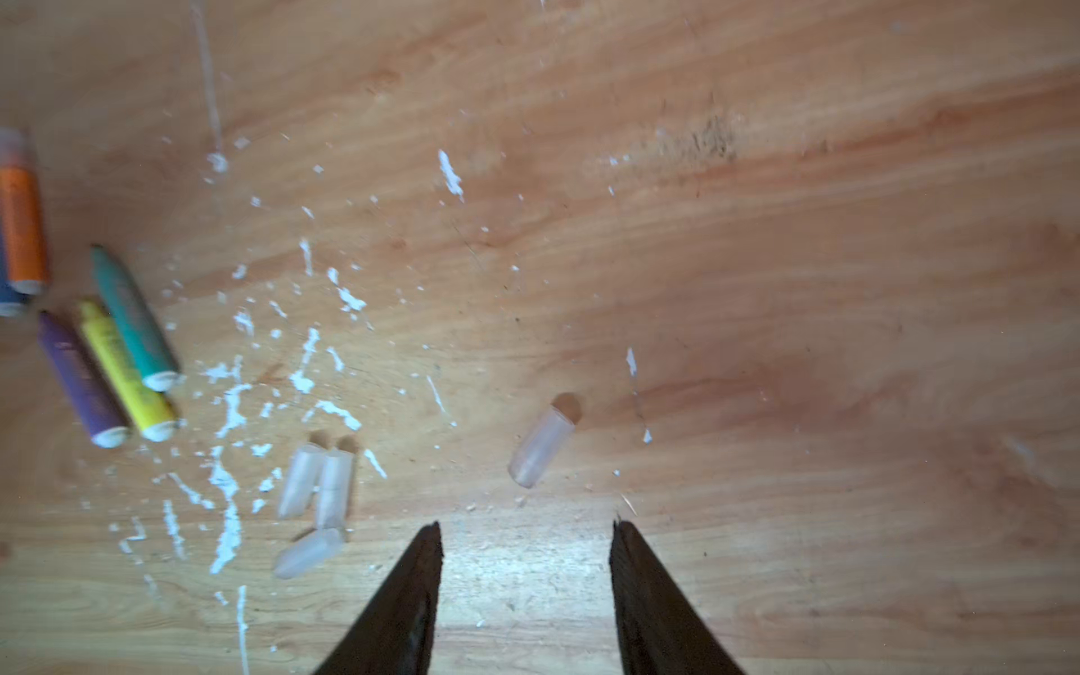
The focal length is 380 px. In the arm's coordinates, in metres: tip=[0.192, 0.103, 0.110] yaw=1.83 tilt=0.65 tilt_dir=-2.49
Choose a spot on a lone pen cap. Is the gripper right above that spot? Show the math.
Lone pen cap: at (543, 448)
Going straight down, the gripper lands at: (578, 462)
Gap right in the image ≈ -0.015 m
Gap up in the image ≈ 0.007 m
Image right, in the arm's axes = (cos(yaw), sin(yaw)) = (cos(1.83), sin(1.83)) = (-0.256, 0.967)
Image up, in the arm's axes = (-sin(yaw), cos(yaw)) = (-0.967, -0.256)
Move = gap right * image right + gap up * image up = -0.015 * (-0.256, 0.967) + 0.007 * (-0.967, -0.256) = (-0.003, -0.016) m
Target = tip + move = (0.192, 0.103) + (-0.003, -0.016) = (0.189, 0.087) m
Length of the move = sqrt((-0.003)^2 + (-0.016)^2) = 0.016 m
Lined up (within 0.02 m)? 0.016 < 0.02, so yes
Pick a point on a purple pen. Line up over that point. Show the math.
Purple pen: at (82, 380)
Going straight down, the gripper lands at: (578, 462)
Gap right in the image ≈ -0.342 m
Gap up in the image ≈ 0.038 m
Image right, in the arm's axes = (cos(yaw), sin(yaw)) = (cos(1.83), sin(1.83)) = (-0.256, 0.967)
Image up, in the arm's axes = (-sin(yaw), cos(yaw)) = (-0.967, -0.256)
Move = gap right * image right + gap up * image up = -0.342 * (-0.256, 0.967) + 0.038 * (-0.967, -0.256) = (0.051, -0.340) m
Target = tip + move = (0.192, 0.103) + (0.051, -0.340) = (0.243, -0.237) m
Length of the move = sqrt(0.051^2 + (-0.340)^2) = 0.344 m
Lined up already (within 0.02 m)? 0.344 >= 0.02, so no
